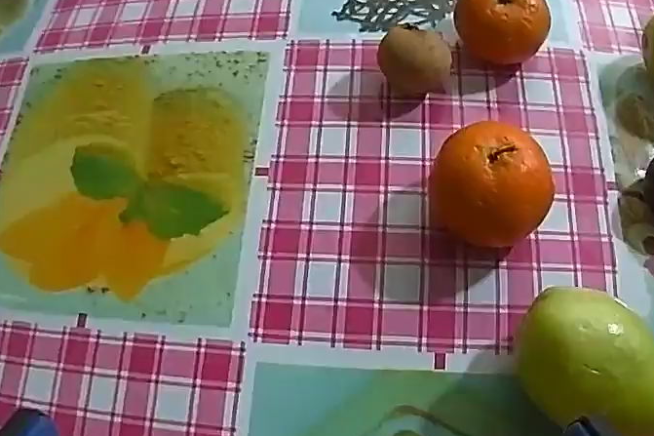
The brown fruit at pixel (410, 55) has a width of 27 millimetres.
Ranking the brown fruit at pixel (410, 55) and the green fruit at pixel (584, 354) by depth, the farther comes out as the brown fruit.
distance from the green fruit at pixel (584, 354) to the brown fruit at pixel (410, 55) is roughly 117 millimetres
